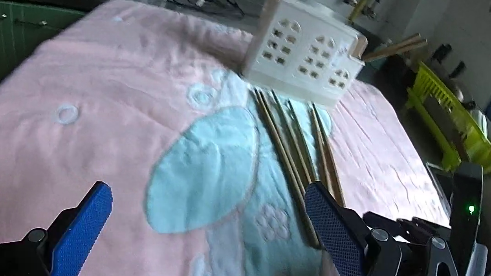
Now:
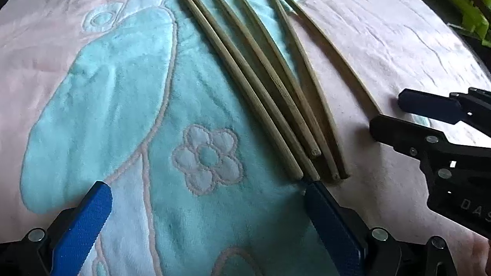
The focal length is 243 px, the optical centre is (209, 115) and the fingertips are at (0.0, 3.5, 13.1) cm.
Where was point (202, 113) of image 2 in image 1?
[272, 198]
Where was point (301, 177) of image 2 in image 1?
[317, 244]
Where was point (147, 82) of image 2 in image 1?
[241, 167]
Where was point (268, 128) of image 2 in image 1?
[305, 215]
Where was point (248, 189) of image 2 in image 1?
[291, 244]
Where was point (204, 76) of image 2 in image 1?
[274, 175]
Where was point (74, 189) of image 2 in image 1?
[194, 223]
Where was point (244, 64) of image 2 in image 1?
[297, 175]
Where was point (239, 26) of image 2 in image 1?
[296, 146]
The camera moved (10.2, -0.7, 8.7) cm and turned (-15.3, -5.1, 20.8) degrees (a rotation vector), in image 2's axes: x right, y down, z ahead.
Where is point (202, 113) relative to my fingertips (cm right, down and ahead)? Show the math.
Match in image 1: (272, 198)
Lens distortion: too large to triangulate
Depth ≈ 14.4 cm
Right of the camera = (x − centre x) × depth ÷ focal length = (202 − 209) × 14.4 ÷ 243 = -0.4 cm
Down from the camera = (y − centre y) × depth ÷ focal length = (113 − 115) × 14.4 ÷ 243 = -0.1 cm
Offset = (right, down, depth) − fingertips = (-0.4, -0.1, 14.4) − (0.0, 3.5, 13.1) = (-0.4, -3.6, 1.3) cm
Is that point where the fingertips would close? no
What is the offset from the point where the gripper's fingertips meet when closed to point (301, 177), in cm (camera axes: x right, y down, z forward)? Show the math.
Match in image 1: (317, 244)
Lens distortion: too large to triangulate
Depth ≈ 11.6 cm
Right of the camera ≈ 4.8 cm
Down from the camera ≈ 3.2 cm
Offset = (right, down, depth) − fingertips = (4.8, 3.2, 11.6) − (0.0, 3.5, 13.1) = (4.8, -0.3, -1.5) cm
Is that point where the fingertips would close? maybe
